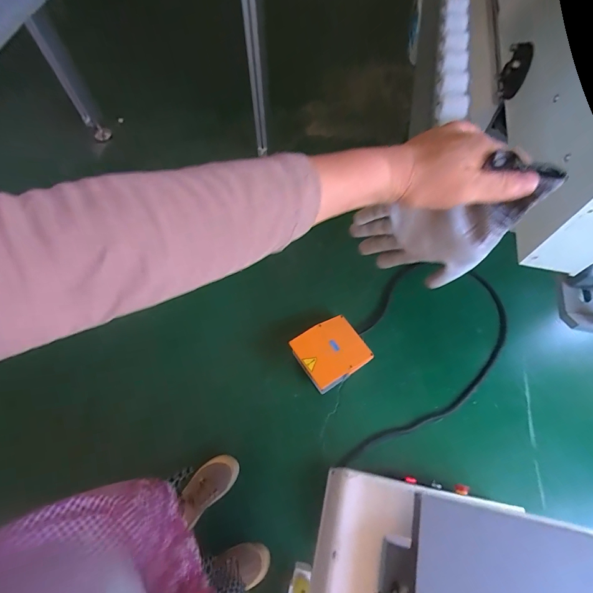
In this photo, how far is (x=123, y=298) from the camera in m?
0.220

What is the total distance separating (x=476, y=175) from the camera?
10.69 inches

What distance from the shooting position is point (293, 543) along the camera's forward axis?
41.07 inches

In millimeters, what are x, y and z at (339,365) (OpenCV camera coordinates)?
(130, 212, 1075)

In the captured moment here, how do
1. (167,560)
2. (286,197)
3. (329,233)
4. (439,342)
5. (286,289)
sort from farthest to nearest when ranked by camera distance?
(439,342), (286,289), (329,233), (167,560), (286,197)

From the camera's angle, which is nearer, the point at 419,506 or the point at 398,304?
the point at 419,506

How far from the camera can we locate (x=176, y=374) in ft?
3.898

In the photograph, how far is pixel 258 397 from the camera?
1218mm

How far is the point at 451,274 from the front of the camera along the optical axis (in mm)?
357

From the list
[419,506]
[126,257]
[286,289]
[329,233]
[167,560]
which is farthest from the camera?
[286,289]

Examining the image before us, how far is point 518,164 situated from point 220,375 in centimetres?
110.5

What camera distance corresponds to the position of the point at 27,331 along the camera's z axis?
199mm

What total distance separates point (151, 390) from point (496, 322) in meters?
1.221

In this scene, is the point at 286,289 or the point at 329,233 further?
the point at 286,289

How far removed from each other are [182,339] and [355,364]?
56.2cm

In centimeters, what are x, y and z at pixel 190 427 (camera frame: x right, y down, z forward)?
(-36.4, 45.3, 121.6)

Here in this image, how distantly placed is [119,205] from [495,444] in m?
1.251

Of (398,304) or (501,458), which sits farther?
(398,304)

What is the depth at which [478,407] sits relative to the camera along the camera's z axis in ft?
3.722

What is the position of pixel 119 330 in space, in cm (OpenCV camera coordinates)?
(-55.0, 10.6, 109.7)

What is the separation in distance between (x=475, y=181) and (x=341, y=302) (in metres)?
0.944

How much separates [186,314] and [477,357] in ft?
3.249

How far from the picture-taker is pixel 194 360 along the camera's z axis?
1.187 metres
